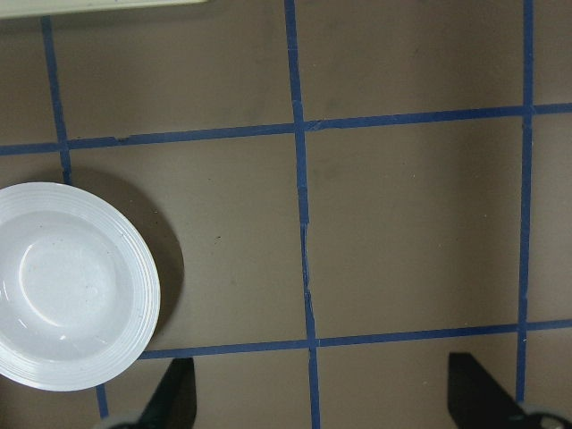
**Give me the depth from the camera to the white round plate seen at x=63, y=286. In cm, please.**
Around 44.9 cm.

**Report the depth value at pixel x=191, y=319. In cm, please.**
It's roughly 46.3 cm from the lens.

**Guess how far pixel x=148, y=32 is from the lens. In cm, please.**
41.6 cm.

